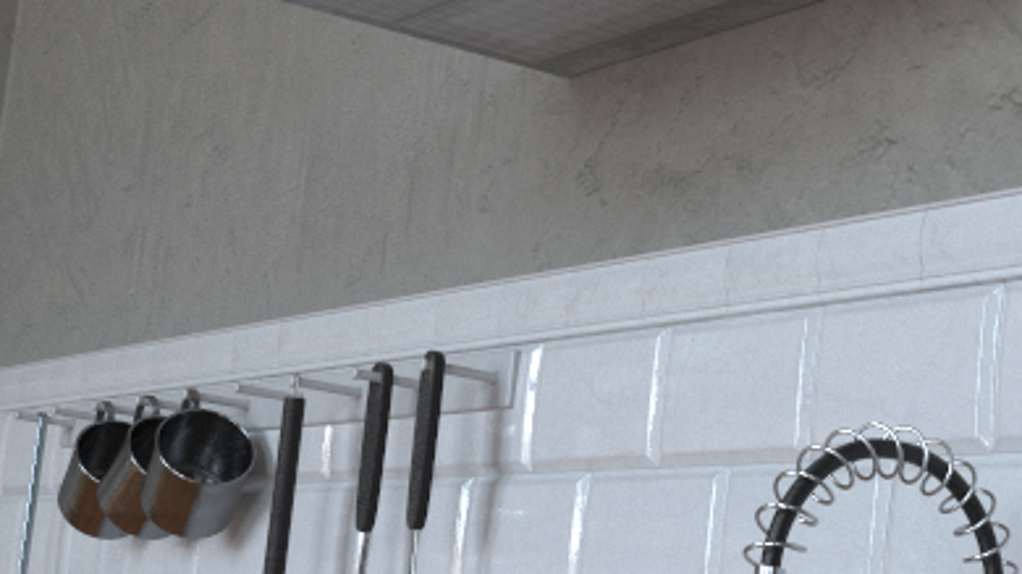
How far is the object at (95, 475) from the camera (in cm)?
270.1
